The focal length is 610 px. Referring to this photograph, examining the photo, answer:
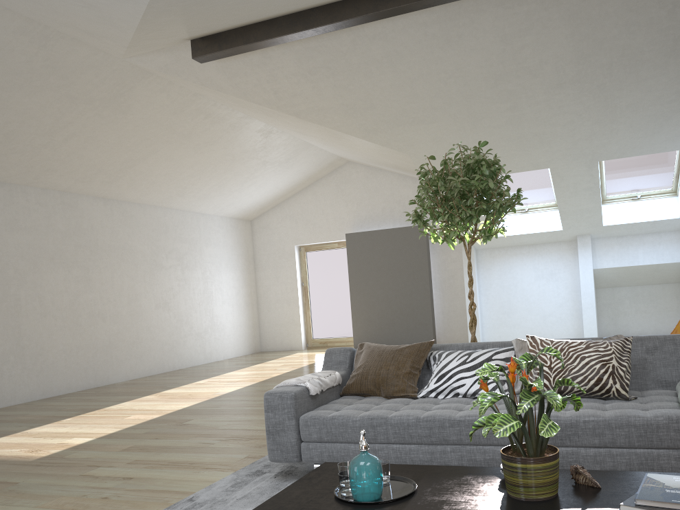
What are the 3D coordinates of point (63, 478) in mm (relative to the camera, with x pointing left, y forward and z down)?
(1786, 3965, 1443)

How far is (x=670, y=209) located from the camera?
8.72 m

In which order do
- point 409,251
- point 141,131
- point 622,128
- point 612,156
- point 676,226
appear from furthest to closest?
point 409,251 > point 676,226 > point 141,131 > point 612,156 > point 622,128

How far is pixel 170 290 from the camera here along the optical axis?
1054 centimetres

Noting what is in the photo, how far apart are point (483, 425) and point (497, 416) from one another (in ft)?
0.19

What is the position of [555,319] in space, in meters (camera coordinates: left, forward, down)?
(-3.51, 9.69, 1.04)

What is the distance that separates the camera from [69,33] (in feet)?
19.5

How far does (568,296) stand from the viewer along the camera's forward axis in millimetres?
9623

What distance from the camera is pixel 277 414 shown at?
3326 millimetres

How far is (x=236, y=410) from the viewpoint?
5936 mm

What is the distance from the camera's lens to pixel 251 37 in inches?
236

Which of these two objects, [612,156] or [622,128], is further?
[612,156]

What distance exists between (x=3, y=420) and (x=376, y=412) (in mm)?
5154

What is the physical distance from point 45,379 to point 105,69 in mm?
4068

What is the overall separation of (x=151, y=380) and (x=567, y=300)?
6.60 metres

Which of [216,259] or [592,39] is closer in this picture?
[592,39]

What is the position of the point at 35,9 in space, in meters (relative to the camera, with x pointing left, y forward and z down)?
(2.41, 5.17, -1.93)

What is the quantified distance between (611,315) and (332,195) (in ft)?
18.8

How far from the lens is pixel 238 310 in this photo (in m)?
12.3

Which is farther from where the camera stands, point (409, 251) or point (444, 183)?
point (409, 251)

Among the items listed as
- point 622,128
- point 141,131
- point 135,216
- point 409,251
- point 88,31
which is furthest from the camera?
point 409,251

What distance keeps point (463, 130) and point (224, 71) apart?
2778 mm

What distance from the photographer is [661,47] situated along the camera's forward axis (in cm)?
577
